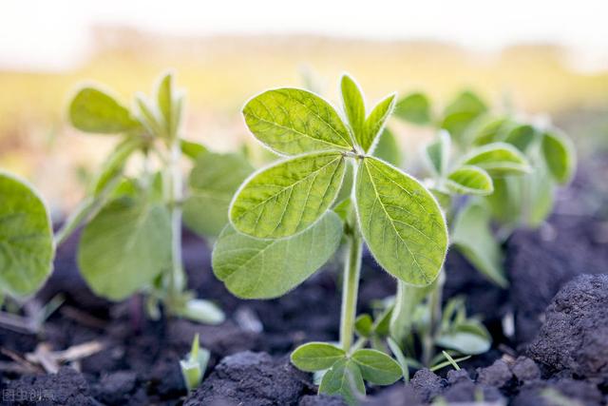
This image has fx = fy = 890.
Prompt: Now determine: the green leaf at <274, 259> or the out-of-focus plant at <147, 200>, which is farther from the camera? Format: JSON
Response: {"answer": "out-of-focus plant"}

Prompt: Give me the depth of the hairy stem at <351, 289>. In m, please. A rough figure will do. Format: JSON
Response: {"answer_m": 0.28}

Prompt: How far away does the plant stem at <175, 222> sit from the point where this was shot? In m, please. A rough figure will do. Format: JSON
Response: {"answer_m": 0.35}

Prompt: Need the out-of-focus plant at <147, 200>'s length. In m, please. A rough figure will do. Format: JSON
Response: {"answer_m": 0.08}

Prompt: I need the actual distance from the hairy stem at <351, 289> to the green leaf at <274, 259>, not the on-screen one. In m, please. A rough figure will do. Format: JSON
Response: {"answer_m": 0.03}

